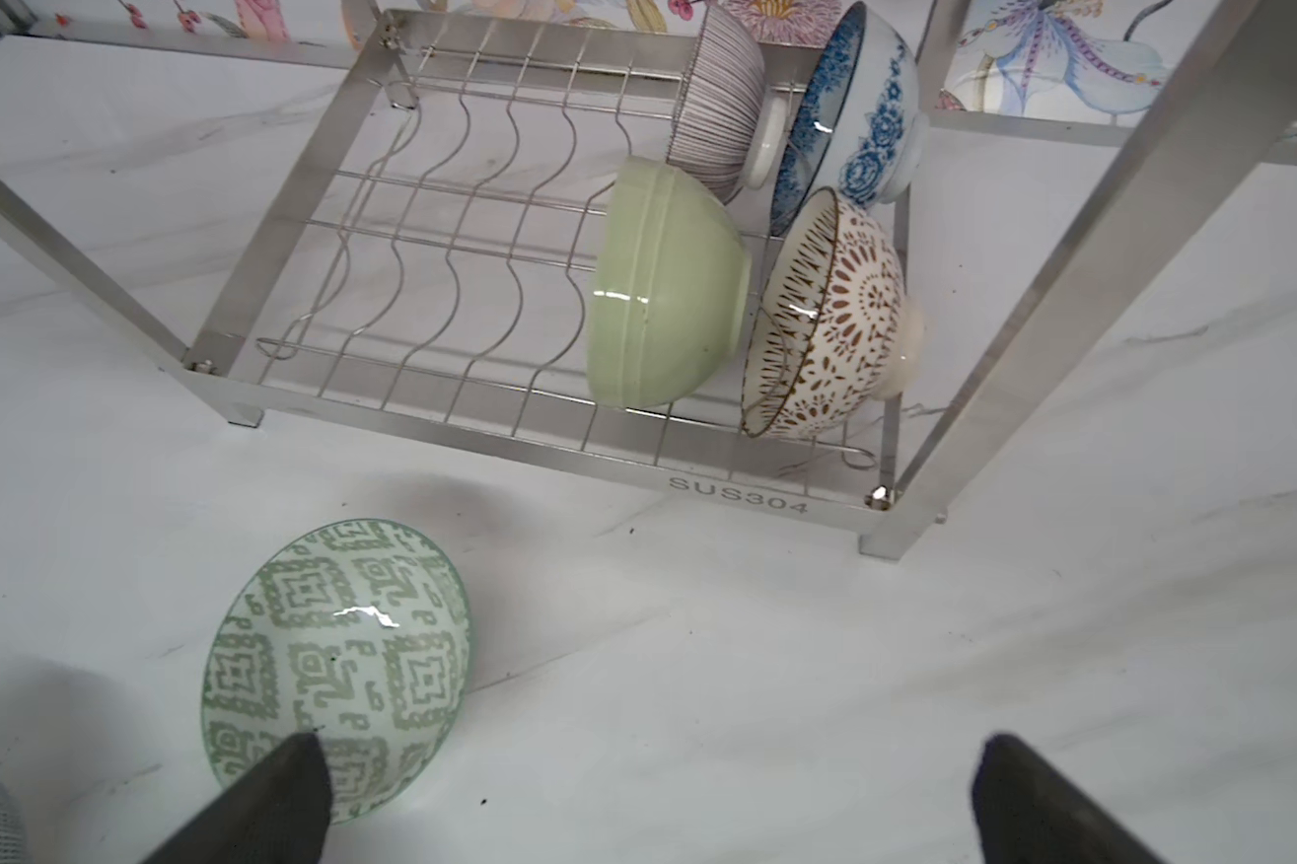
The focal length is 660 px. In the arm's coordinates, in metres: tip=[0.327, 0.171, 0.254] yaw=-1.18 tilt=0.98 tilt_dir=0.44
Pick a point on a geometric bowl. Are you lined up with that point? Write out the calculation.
Geometric bowl: at (337, 662)
Where the gripper would land, going straight down: (678, 783)
Offset right in the image ≈ -0.166 m
Offset up in the image ≈ 0.050 m
Image right, in the arm's axes = (cos(yaw), sin(yaw)) = (cos(-1.18), sin(-1.18)) = (0.381, -0.925)
Image up, in the arm's axes = (-sin(yaw), cos(yaw)) = (0.925, 0.381)
Move = offset right × image right + offset up × image up = -0.166 × (0.381, -0.925) + 0.050 × (0.925, 0.381) = (-0.017, 0.173) m
Goal = tip + move = (0.327, 0.171) + (-0.017, 0.173) = (0.310, 0.344) m
Length of the move = √((-0.017)² + 0.173²) = 0.174 m
Lined up (within 0.02 m)? 0.174 ≥ 0.02, so no
